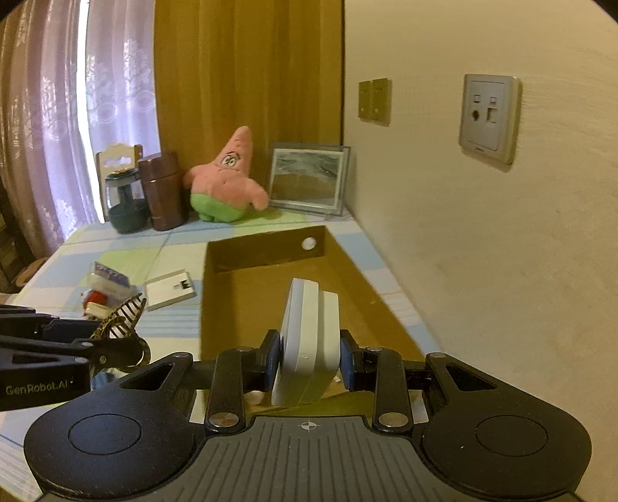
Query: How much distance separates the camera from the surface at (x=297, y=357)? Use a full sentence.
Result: The surface at (x=297, y=357) has a depth from the camera of 11.3 centimeters.
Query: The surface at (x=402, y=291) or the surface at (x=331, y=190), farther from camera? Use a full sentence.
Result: As for the surface at (x=402, y=291) and the surface at (x=331, y=190), the farther away is the surface at (x=331, y=190).
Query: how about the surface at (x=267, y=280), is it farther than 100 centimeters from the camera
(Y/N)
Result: N
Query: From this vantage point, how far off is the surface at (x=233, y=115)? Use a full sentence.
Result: The range from the camera to the surface at (x=233, y=115) is 65.4 centimeters.
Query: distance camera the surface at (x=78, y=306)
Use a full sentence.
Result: The distance from the camera to the surface at (x=78, y=306) is 41.4 centimeters.
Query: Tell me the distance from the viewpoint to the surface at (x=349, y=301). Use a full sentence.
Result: The estimated depth of the surface at (x=349, y=301) from the camera is 43.1 centimeters.
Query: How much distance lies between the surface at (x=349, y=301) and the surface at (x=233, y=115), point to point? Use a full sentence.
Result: The surface at (x=349, y=301) and the surface at (x=233, y=115) sit about 55.6 centimeters from each other.
